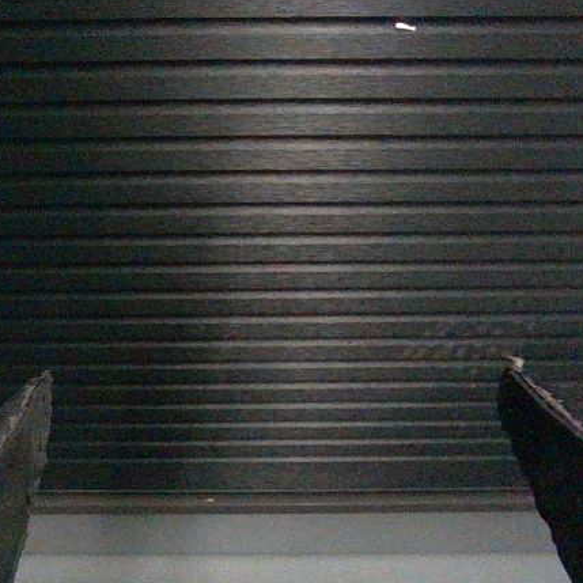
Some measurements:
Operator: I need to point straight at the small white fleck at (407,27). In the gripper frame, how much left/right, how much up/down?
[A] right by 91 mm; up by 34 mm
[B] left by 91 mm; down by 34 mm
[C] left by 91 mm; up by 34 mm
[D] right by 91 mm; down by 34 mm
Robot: [A]
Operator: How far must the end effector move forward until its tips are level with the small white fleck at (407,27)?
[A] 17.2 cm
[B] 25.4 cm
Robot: [B]
